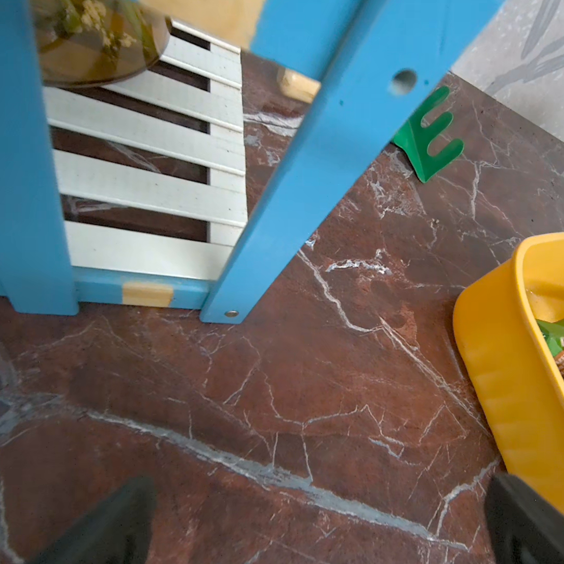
Straight-line range from the fingertips to the yellow tray at pixel (561, 275): 11.9 inches.
